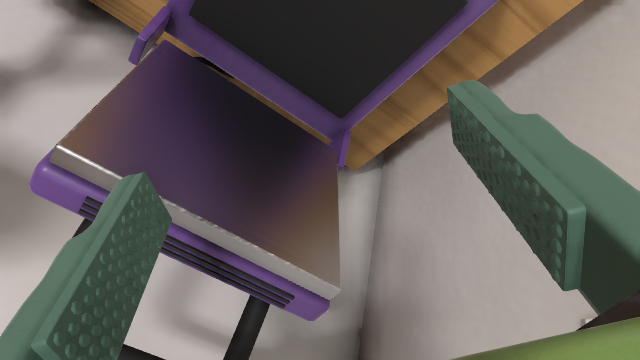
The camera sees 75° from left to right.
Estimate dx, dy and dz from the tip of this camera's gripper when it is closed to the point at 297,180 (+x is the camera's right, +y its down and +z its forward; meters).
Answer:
(-0.009, 0.008, 0.148)

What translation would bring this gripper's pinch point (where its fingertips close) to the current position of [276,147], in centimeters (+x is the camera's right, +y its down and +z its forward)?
(-2.5, -1.6, 16.0)

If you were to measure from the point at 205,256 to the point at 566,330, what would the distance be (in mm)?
241

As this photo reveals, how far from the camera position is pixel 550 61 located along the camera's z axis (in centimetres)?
43.3

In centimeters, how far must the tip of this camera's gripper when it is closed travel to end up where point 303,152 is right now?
18.1

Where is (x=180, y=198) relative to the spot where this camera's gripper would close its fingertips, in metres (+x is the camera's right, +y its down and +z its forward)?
(-0.064, 0.017, 0.067)

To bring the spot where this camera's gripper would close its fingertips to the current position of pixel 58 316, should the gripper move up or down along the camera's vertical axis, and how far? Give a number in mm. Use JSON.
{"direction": "down", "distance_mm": 37}

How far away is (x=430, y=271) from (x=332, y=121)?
18.0 cm

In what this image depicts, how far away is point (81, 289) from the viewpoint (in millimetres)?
100

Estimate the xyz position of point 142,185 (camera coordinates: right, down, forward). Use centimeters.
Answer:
(-6.0, 0.2, 14.1)

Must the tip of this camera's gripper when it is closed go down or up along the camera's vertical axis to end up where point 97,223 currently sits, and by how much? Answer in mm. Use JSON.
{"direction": "down", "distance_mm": 20}

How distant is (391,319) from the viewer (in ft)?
1.43

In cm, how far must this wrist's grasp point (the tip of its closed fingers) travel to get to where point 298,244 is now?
11.1

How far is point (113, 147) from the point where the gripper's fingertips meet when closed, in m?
0.11

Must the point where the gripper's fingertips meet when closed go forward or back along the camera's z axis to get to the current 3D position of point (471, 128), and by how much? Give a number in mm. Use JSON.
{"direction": "back", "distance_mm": 26}

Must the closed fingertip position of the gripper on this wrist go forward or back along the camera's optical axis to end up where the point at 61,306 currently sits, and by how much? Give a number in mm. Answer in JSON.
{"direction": "back", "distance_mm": 52}

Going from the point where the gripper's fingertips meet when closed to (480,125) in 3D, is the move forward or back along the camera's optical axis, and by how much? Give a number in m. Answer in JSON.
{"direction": "back", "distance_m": 0.034}

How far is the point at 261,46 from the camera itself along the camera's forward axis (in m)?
0.35

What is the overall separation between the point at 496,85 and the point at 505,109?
41.9cm

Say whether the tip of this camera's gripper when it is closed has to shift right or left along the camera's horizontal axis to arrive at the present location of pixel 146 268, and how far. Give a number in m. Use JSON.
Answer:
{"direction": "left", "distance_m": 0.046}
